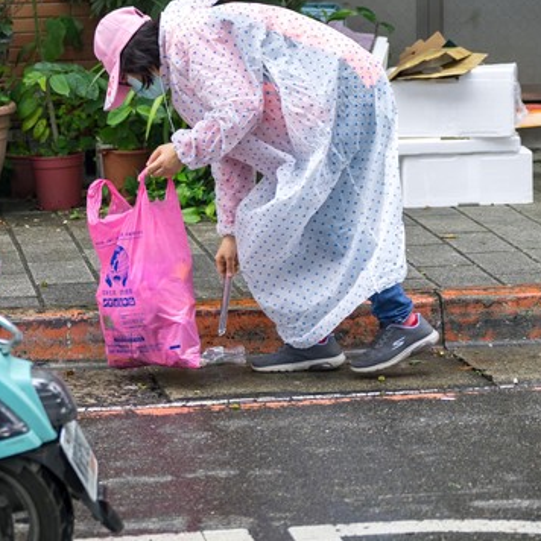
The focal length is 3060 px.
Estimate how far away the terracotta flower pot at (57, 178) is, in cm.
1602.9
